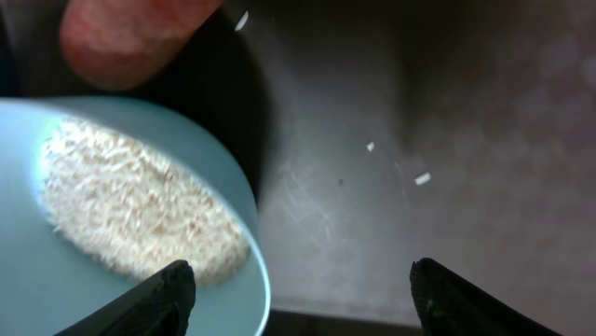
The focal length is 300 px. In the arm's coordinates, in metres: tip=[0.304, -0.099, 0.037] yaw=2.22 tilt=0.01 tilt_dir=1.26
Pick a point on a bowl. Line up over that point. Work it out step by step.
Bowl: pixel (59, 286)
Where the gripper would land: (297, 199)
Offset right in the image ~ -0.106 m
Offset up in the image ~ -0.035 m
Image right, in the arm's axes = (cos(yaw), sin(yaw)) = (cos(2.22), sin(2.22)) = (-0.605, 0.797)
Image up, in the arm's axes = (-sin(yaw), cos(yaw)) = (-0.797, -0.605)
Move = offset right * image right + offset up * image up = -0.106 * (-0.605, 0.797) + (-0.035) * (-0.797, -0.605) = (0.092, -0.063) m
Goal = tip + move = (0.304, -0.099) + (0.092, -0.063) = (0.396, -0.162) m
Length of the move = sqrt(0.092**2 + (-0.063)**2) = 0.112 m
Already lined up (within 0.02 m)? 0.112 >= 0.02, so no
